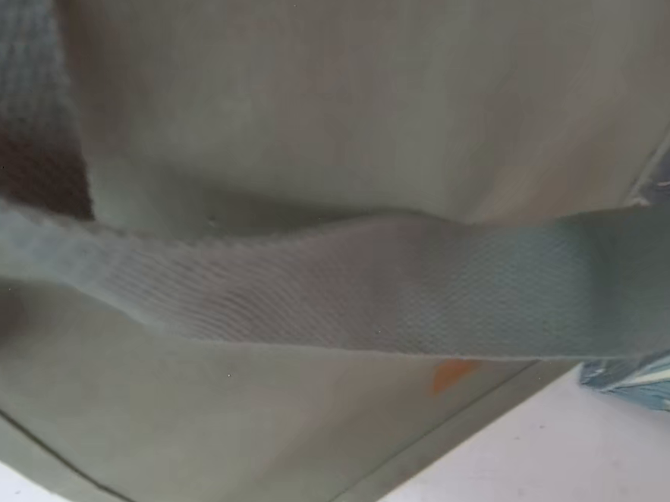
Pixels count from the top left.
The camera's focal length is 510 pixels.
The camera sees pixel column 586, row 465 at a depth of 28.1 cm.
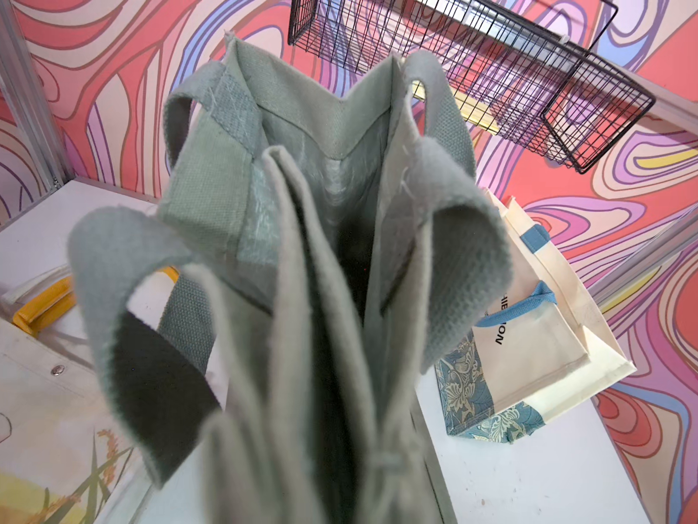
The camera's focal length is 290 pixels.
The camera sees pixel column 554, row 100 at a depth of 43.4 cm.
